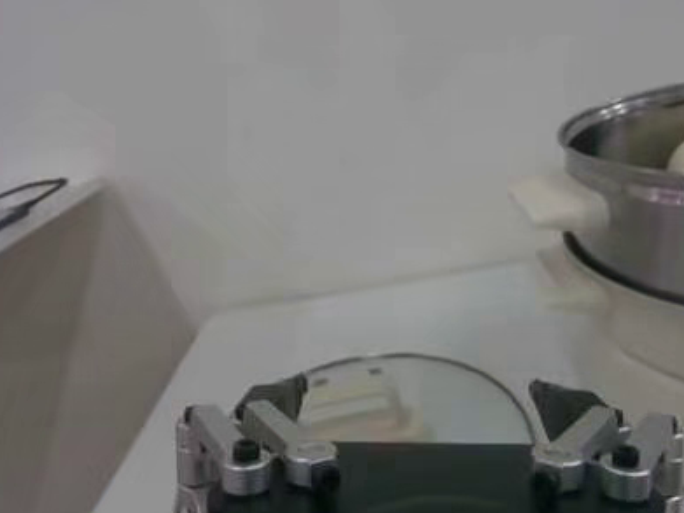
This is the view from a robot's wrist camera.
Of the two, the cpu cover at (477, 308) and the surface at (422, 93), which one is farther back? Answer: Not in this picture
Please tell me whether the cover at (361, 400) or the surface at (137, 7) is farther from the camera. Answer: The surface at (137, 7)
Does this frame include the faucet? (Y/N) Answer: N
